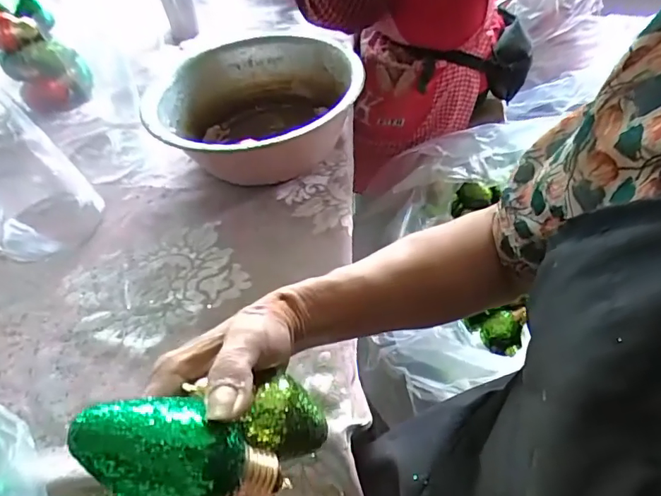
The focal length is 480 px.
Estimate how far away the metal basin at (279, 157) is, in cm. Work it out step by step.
Edge pixels: (141, 96), (359, 95)
Physical size ~ 30.2 cm
Apparent size = sqrt((359 - 141)**2 + (96 - 95)**2) = 218 px
Distance = focal length * physical size / apparent size = 480 * 30.2 / 218 = 66.5 cm
